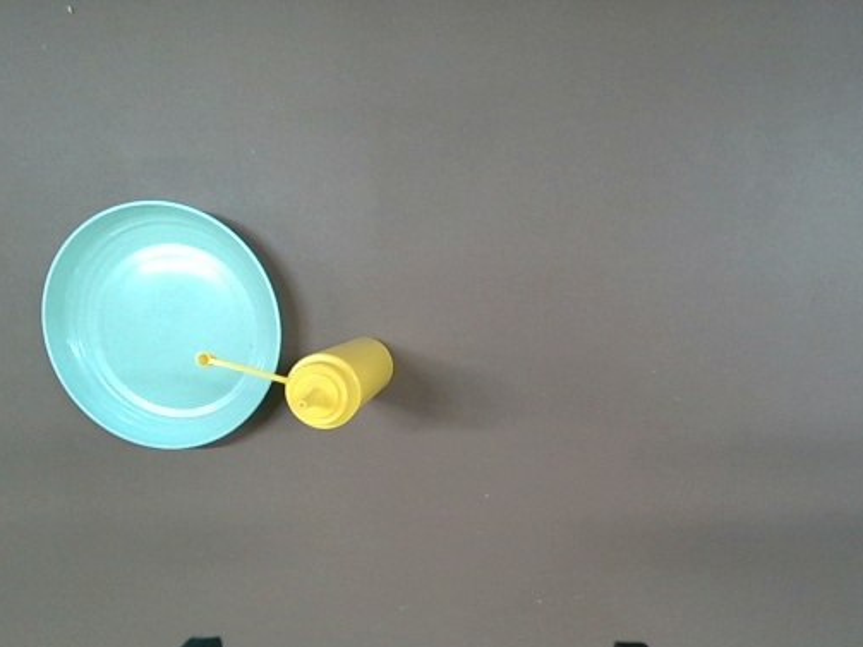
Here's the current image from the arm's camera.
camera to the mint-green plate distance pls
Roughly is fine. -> 544 millimeters.
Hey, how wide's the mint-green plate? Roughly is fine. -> 197 millimeters.
